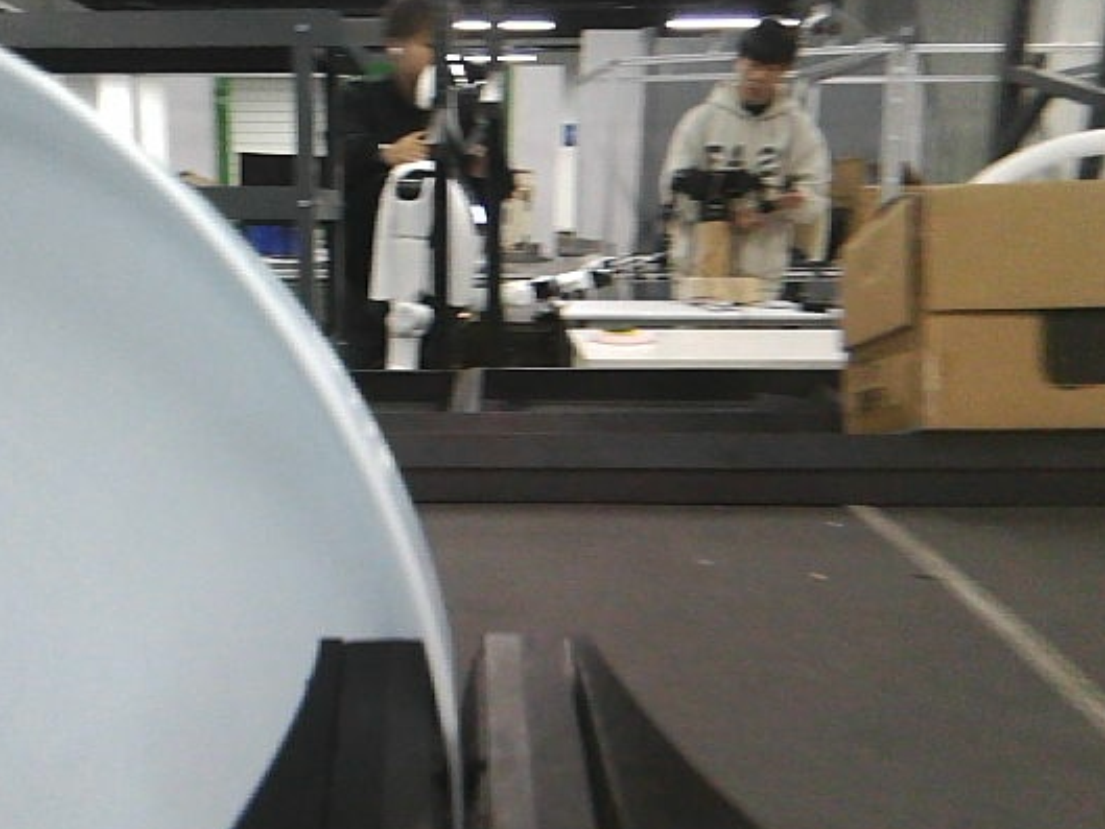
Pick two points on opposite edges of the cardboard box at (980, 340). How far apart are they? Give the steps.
Real size ≈ 27.4 cm
Edges: (977, 185), (982, 428)
Apparent size = √((982 − 977)² + (428 − 185)²) = 243 px
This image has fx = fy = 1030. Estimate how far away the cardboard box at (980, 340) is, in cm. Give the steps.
Distance from the camera = focal length × real size ÷ apparent size = 1030 × 27.4 ÷ 243 = 116.1 cm
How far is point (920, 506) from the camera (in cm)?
120.2
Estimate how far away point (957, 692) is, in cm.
75.4
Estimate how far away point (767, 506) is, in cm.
119.2
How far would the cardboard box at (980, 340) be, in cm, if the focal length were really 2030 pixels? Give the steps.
Distance from the camera = focal length × real size ÷ apparent size = 2030 × 27.4 ÷ 243 = 228.9 cm
